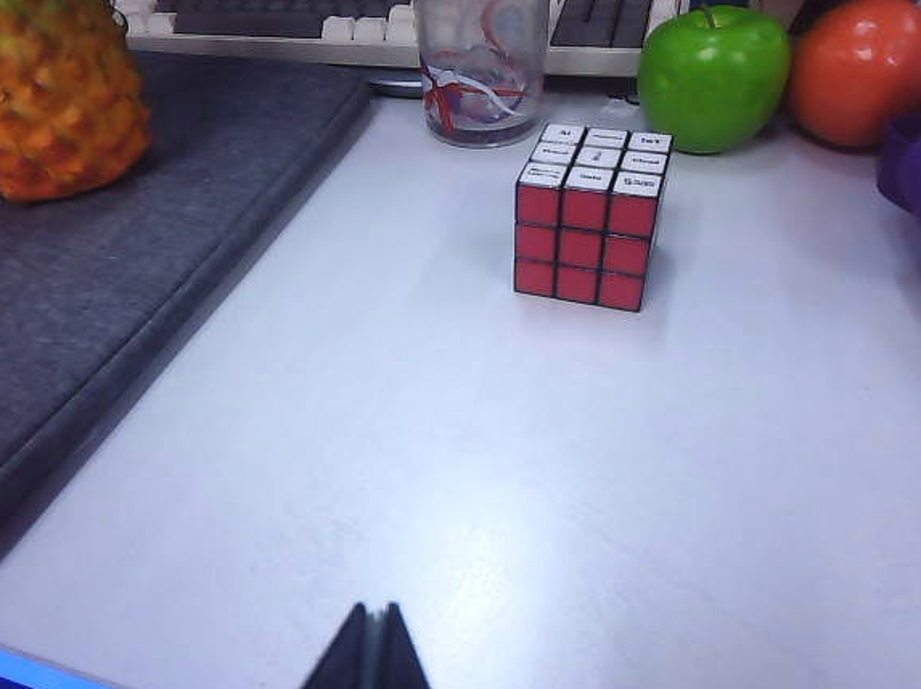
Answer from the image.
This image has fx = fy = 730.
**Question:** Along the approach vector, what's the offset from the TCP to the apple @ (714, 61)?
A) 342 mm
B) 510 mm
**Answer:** A

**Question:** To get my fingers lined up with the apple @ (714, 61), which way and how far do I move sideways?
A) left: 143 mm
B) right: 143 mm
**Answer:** B

